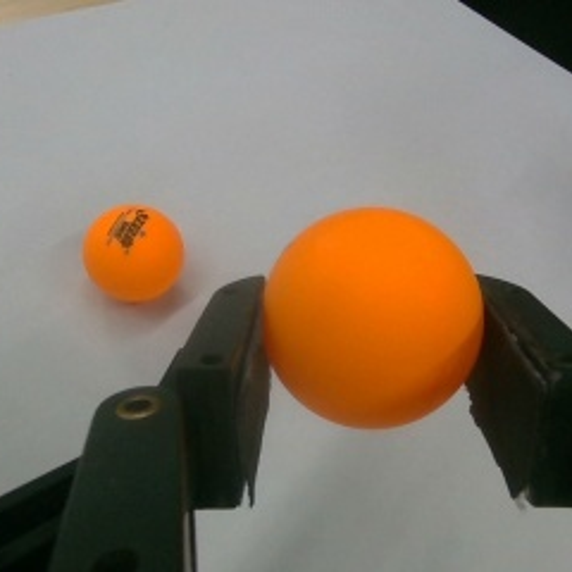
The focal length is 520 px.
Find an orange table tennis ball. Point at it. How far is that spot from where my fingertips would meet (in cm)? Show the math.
Where the fingertips would meet: pixel (361, 320), depth: about 11.4 cm
Orange table tennis ball: pixel (375, 322), depth: about 7.1 cm
Ahead = object depth - fingertip depth = 7.1 - 11.4 = -4.3 cm
Right of the fingertips: about -0.2 cm
Down from the fingertips: about -0.2 cm
Distance = sqrt(ahead^2 + right^2 + down^2) = sqrt((-4.3)^2 + (-0.2)^2 + (-0.2)^2) = 4.3 cm
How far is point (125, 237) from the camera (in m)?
0.198
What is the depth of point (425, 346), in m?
0.072
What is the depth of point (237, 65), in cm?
34.8
